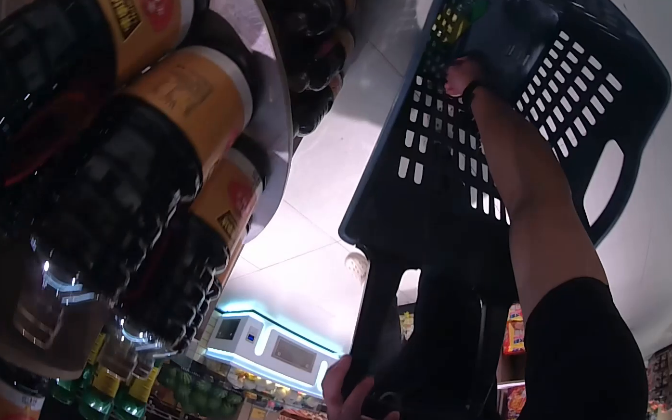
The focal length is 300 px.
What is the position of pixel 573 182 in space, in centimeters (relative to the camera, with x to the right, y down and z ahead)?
(43.4, -4.6, 40.8)

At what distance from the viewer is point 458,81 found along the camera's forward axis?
47.8 cm

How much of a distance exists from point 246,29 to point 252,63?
0.035 m

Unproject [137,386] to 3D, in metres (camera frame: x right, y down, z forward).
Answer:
(-0.347, 0.319, 0.368)

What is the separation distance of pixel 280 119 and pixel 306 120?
30.8cm

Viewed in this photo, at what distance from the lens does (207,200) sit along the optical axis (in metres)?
0.266

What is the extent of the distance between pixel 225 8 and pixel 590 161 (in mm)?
570

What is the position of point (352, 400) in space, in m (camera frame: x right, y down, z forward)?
(0.022, 0.226, 0.299)

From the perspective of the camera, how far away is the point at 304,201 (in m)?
1.295

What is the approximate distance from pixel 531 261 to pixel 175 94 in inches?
12.63

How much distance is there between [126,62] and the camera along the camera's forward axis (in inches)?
5.76

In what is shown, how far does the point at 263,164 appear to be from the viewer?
0.354 m

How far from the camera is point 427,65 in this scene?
70.1 centimetres

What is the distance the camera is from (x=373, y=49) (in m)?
0.775

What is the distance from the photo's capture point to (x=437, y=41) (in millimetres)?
602

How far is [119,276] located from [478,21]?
83.6 centimetres

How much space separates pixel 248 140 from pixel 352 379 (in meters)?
0.330

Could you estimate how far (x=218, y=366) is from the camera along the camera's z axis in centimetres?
248.3
